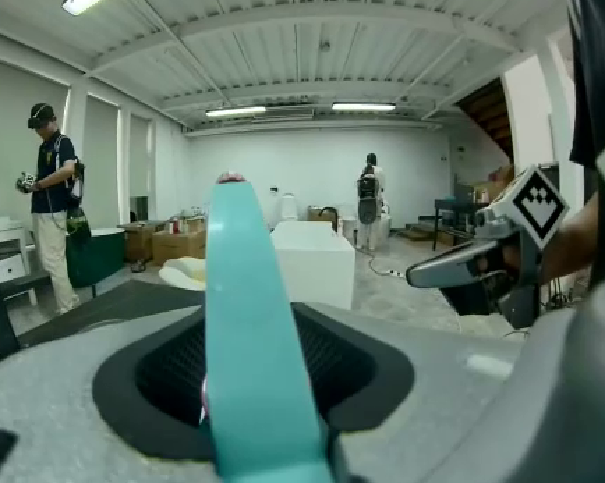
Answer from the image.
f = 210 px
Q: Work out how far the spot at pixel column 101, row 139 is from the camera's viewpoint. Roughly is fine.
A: 2.0 m
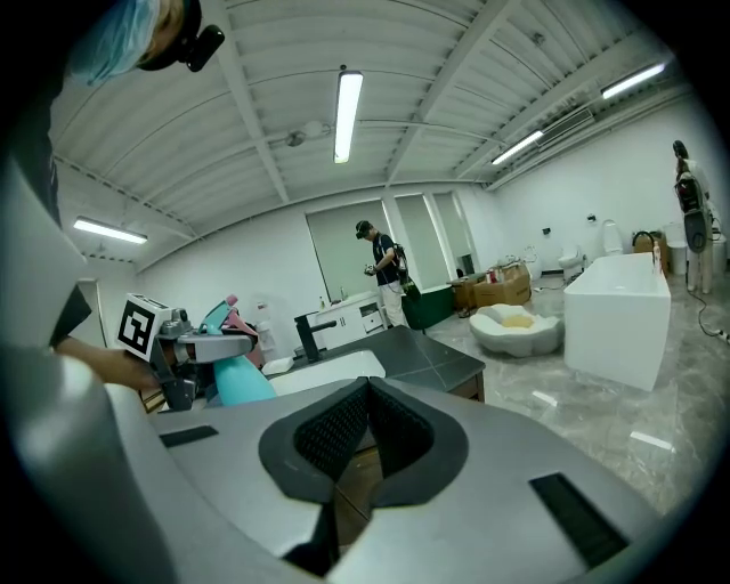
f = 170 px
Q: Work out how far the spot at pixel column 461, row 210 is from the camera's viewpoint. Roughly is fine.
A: 3.6 m
